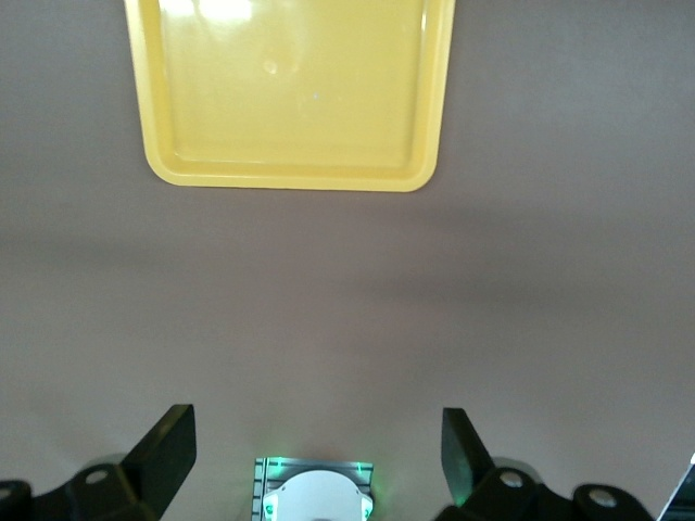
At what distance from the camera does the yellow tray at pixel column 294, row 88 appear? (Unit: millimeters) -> 480 millimeters, roughly.
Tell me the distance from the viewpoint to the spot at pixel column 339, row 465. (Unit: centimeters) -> Depth: 71.2 centimeters.
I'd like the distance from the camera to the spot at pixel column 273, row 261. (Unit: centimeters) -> Roughly 55.8 centimeters.
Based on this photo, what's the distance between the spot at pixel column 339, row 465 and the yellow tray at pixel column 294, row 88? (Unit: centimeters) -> It comes to 59.4 centimeters.
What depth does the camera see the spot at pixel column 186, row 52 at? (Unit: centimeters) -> 45.8 centimeters.
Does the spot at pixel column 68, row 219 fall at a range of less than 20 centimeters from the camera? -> no
